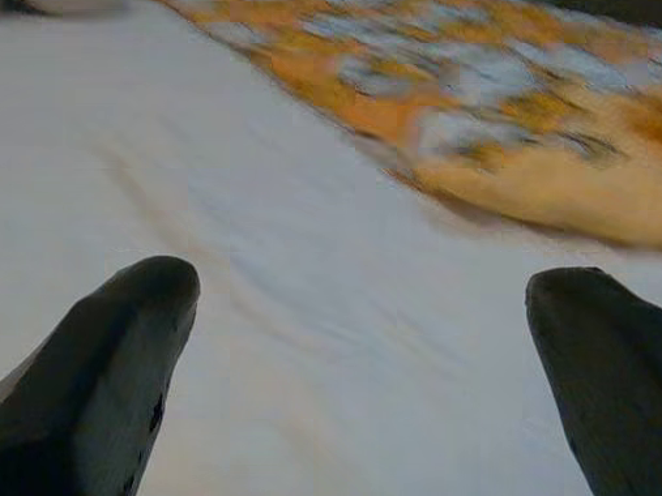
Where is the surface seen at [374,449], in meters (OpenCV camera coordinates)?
(0.022, 0.104, 0.273)

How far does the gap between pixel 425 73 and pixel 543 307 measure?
0.67 m

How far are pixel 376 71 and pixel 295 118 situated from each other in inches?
6.83

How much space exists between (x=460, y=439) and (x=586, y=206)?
0.23 metres

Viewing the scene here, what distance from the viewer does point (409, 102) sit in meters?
0.61

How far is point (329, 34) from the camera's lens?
2.789 feet

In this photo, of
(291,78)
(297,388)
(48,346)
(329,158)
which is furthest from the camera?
(291,78)

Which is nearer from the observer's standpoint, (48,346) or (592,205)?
(48,346)

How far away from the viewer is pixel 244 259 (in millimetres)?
378

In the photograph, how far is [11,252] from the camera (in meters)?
0.37

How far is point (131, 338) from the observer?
7.2 centimetres

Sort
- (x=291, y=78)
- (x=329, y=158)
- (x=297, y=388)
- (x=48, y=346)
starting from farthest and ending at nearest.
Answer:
(x=291, y=78), (x=329, y=158), (x=297, y=388), (x=48, y=346)

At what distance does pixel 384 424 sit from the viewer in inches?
11.18

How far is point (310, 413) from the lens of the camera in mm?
283

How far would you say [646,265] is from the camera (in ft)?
1.34

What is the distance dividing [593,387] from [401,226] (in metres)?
0.35

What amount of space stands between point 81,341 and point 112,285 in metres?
0.02

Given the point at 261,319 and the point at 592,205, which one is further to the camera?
the point at 592,205

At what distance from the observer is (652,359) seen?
69 mm

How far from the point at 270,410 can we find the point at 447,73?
1.909 feet

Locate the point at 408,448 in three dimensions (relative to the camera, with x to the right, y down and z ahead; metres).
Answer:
(0.040, 0.104, 0.277)

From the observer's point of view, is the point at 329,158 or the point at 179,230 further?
the point at 329,158

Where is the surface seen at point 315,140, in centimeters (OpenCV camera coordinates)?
(-1.7, -11.3, 54.9)
